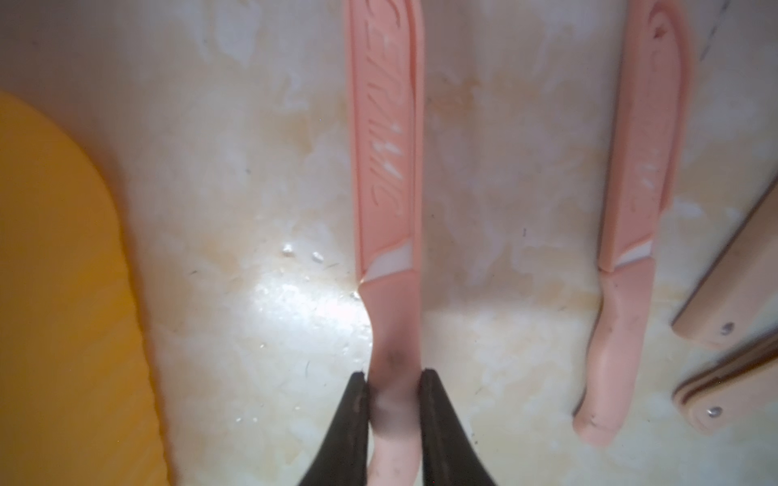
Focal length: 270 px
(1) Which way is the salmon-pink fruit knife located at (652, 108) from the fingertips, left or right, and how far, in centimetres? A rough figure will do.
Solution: Around 9 centimetres to the right.
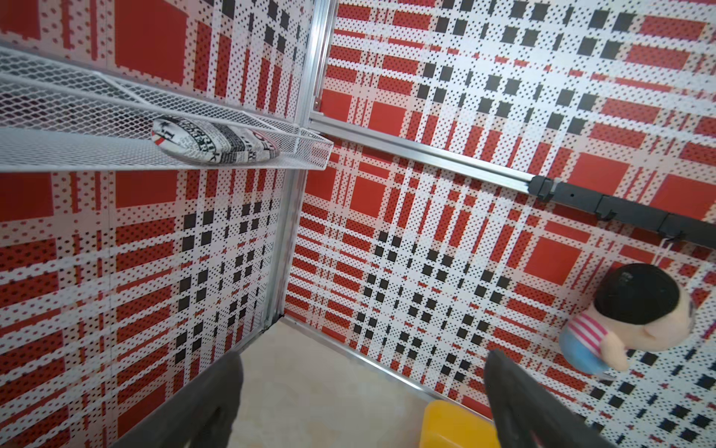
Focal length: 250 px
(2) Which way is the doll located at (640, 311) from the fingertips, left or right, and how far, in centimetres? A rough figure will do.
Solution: Around 37 centimetres to the right.
